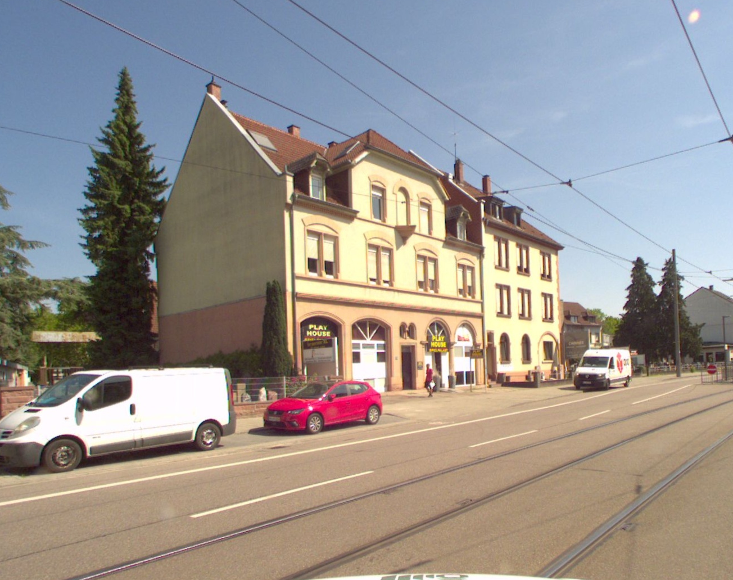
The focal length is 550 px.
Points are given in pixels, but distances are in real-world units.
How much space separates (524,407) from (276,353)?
10840mm

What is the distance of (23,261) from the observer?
220 ft

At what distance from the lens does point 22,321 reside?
57.9 meters

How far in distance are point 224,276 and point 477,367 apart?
54.9 feet

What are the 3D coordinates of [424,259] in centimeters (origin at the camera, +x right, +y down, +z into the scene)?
(353, -171, 3246)

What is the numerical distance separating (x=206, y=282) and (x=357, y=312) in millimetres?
8277

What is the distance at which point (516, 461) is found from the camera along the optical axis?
28.4 ft

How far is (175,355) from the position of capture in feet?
104

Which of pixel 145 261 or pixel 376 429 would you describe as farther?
pixel 145 261

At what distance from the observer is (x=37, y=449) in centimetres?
1046

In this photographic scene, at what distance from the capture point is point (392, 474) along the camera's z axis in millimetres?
8055

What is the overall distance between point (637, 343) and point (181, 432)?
7506 centimetres

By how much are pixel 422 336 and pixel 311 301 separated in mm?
8272

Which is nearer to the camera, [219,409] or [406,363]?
[219,409]

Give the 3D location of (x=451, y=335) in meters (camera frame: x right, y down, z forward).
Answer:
(5.34, 2.77, 33.30)

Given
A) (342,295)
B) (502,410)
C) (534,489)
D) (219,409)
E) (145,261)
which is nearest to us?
(534,489)

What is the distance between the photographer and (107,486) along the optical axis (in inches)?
355

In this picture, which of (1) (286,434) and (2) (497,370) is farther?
(2) (497,370)

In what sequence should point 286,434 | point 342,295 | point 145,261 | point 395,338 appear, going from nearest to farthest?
1. point 286,434
2. point 342,295
3. point 395,338
4. point 145,261

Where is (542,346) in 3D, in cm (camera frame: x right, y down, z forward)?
(1416, 440, 4219)

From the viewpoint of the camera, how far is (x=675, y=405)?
18.7 m

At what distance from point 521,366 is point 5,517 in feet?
119

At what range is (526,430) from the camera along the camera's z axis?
524 inches
